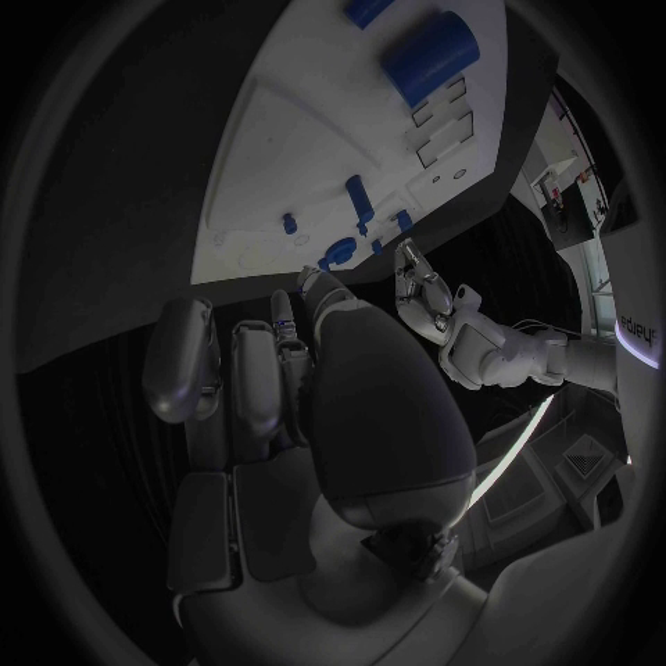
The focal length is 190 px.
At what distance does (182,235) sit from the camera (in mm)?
145

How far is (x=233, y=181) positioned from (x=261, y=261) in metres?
0.154

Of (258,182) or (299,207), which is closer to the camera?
(258,182)

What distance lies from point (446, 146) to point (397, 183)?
8.0 centimetres

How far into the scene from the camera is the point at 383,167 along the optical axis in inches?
6.92

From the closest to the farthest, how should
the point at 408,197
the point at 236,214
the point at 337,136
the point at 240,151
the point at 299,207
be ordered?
the point at 240,151
the point at 337,136
the point at 236,214
the point at 299,207
the point at 408,197

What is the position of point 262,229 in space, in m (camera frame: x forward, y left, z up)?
(0.175, 0.068, 0.085)

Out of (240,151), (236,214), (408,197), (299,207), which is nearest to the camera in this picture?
(240,151)

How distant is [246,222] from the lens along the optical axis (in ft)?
0.505

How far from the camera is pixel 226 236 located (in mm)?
176

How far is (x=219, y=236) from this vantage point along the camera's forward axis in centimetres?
17.1

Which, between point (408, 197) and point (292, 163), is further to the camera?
point (408, 197)

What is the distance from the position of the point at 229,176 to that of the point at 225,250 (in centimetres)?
10.7

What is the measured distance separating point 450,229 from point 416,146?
48.7 centimetres

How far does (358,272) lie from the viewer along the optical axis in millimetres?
580

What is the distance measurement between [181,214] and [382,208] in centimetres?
25.5

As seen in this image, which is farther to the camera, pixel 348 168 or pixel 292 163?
pixel 348 168

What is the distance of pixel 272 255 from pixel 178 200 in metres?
0.156

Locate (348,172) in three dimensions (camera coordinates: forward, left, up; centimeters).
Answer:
(15.2, -2.0, 12.2)

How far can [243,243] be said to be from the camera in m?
0.201

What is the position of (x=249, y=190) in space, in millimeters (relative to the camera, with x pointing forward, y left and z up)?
(123, 63, 90)

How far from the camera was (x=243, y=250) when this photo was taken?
214 mm

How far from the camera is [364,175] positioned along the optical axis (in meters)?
0.162
